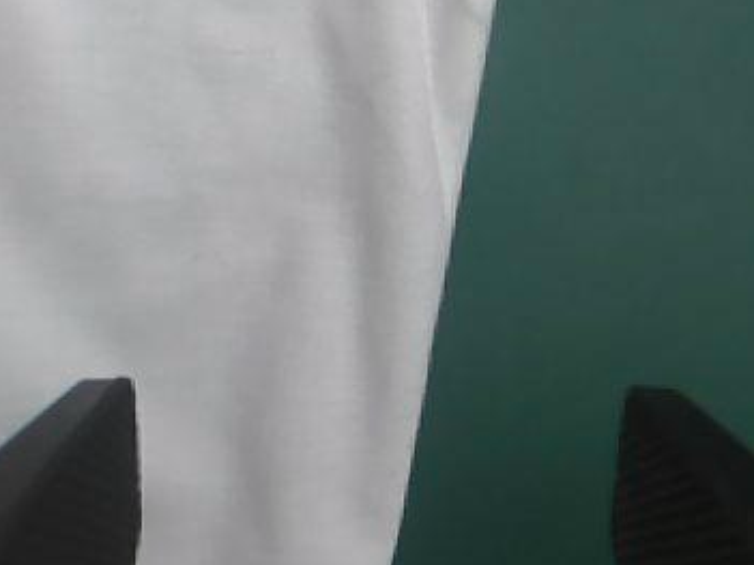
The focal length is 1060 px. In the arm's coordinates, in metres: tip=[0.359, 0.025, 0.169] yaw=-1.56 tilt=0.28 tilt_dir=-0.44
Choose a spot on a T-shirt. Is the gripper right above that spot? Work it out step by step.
T-shirt: pixel (84, 16)
Where the gripper would land: (318, 296)
Offset right in the image ≈ -0.043 m
Offset up in the image ≈ 0.052 m
Image right, in the arm's axes = (cos(yaw), sin(yaw)) = (cos(-1.56), sin(-1.56)) = (0.011, -1.000)
Image up, in the arm's axes = (-sin(yaw), cos(yaw)) = (1.000, 0.011)
Move = offset right × image right + offset up × image up = -0.043 × (0.011, -1.000) + 0.052 × (1.000, 0.011) = (0.052, 0.044) m
Target = tip + move = (0.359, 0.025) + (0.052, 0.044) = (0.411, 0.069) m
Length of the move = √(0.052² + 0.044²) = 0.068 m
Lined up (within 0.02 m)? 0.068 ≥ 0.02, so no
